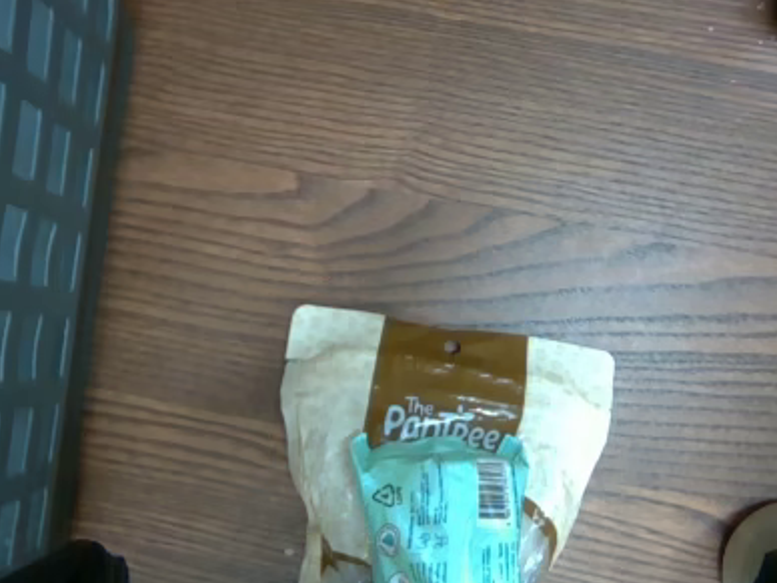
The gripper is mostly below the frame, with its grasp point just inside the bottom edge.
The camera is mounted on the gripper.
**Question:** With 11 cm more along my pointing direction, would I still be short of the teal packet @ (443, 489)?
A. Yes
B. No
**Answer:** A

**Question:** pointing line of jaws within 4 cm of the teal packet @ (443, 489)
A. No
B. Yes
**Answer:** A

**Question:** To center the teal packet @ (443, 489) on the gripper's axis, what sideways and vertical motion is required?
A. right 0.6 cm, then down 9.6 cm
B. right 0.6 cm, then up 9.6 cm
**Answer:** A

